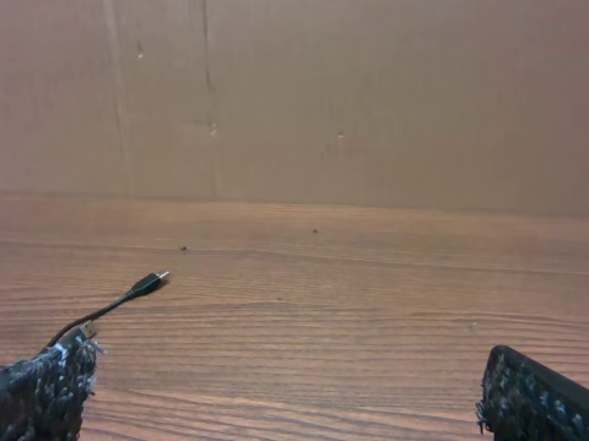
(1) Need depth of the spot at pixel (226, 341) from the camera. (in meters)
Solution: 0.36
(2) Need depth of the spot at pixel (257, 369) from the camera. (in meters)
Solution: 0.33
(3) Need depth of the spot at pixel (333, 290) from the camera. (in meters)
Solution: 0.43
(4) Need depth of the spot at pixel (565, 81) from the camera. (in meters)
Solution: 0.54
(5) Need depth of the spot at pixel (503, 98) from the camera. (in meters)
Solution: 0.55
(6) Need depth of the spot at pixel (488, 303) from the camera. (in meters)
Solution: 0.41
